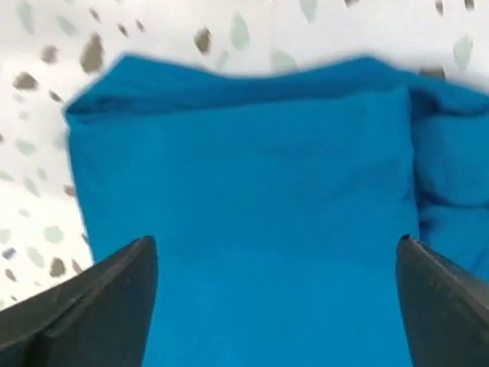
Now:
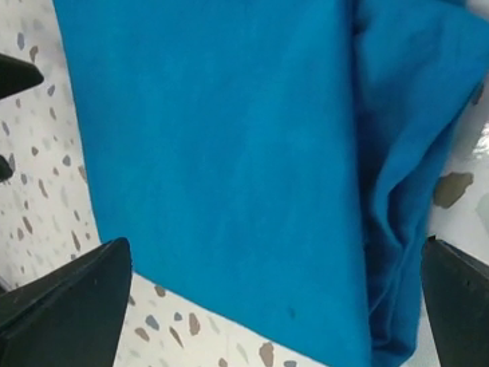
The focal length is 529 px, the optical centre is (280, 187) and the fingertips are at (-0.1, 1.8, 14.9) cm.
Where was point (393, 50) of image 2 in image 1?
[457, 244]
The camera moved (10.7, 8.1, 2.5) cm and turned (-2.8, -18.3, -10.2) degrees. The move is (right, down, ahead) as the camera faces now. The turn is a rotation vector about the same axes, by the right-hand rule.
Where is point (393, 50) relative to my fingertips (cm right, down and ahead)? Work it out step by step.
In image 1: (457, 244)
Lens distortion: small
With the camera's turn undone = (457, 244) rotated by (2.8, 18.3, 10.2) degrees = (659, 278)
Parallax in x = 659 - 393 = 266 px
Pixels from centre = 659 - 280 = 379 px
Depth = (focal length × move right - pixels from centre × move ahead) / parallax = (529 × 10.7 - 379 × 2.5) / 266 = (5660.3 - 947.5) / 266 = 4712.8 / 266 = 17.7 cm
Right of the camera = (x - centre x) × depth / focal length = (393 - 280) × 17.7 / 529 = 3.8 cm
Down from the camera = (y - centre y) × depth / focal length = (50 - 187) × 17.7 / 529 = -4.6 cm
Offset = (right, down, depth) - fingertips = (3.8, -4.6, 17.7) - (-0.1, 1.8, 14.9) = (3.9, -6.4, 2.8) cm
Between the fingers? no
